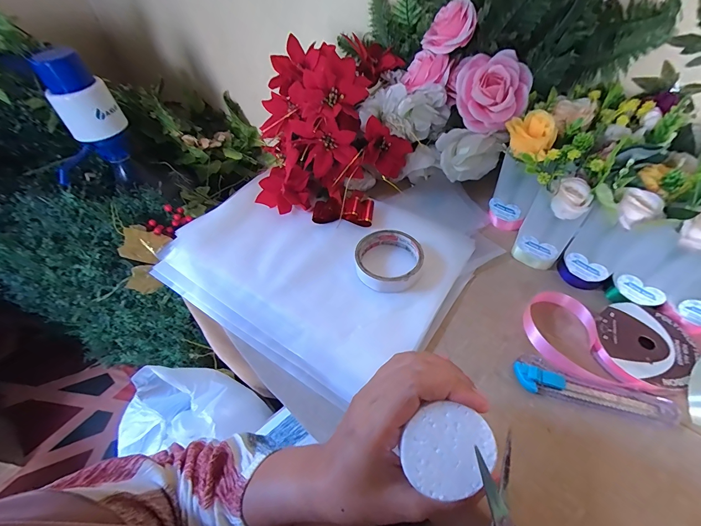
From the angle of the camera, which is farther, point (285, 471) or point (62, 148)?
point (62, 148)

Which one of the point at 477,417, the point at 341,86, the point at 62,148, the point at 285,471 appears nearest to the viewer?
the point at 477,417

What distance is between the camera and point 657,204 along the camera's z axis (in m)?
0.336

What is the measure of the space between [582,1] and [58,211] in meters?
1.026

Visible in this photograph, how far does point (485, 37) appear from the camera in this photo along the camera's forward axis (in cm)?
44.1

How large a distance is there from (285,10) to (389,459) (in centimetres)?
118.4

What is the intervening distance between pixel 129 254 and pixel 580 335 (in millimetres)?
887

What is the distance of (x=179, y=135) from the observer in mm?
966

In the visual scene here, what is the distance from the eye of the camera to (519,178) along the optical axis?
1.463 feet

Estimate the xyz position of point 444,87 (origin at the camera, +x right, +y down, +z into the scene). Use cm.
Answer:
(13.7, -25.5, 48.4)

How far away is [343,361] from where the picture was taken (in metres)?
0.365

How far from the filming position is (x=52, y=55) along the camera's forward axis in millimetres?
724

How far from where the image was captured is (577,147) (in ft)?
1.163

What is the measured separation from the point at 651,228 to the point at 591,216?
5.4 centimetres

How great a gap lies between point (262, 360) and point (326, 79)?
39.8 centimetres

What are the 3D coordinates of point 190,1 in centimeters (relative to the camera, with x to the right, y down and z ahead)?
(-45.5, -74.5, 95.0)

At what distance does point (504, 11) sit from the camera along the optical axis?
1.344 ft

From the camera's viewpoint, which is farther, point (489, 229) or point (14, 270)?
point (14, 270)

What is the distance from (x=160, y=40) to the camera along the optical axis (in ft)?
4.208

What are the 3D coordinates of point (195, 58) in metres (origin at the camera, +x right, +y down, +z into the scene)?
(-0.536, -0.705, 1.152)

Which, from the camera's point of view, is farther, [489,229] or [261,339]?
[489,229]

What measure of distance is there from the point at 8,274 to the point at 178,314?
40.7 cm

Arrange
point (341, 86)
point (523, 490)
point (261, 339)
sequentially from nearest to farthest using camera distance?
point (523, 490), point (261, 339), point (341, 86)
